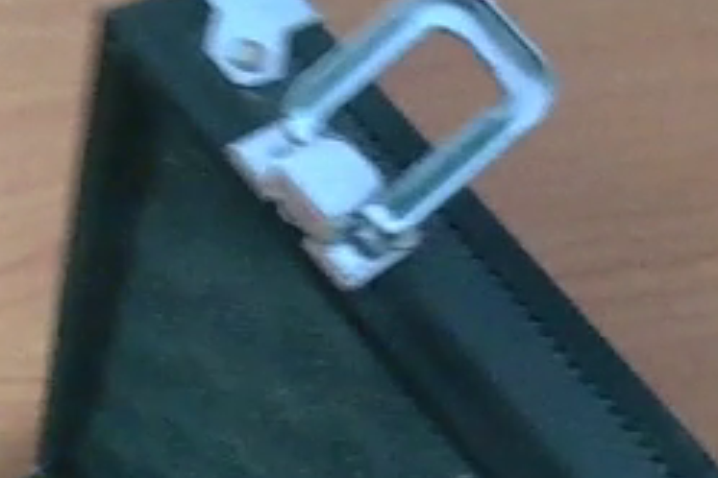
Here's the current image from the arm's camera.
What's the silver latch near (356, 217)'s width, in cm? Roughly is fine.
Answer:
Probably around 3 cm.
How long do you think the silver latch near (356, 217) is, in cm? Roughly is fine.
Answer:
close to 4 cm
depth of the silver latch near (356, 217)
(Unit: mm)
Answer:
Maybe 163 mm.
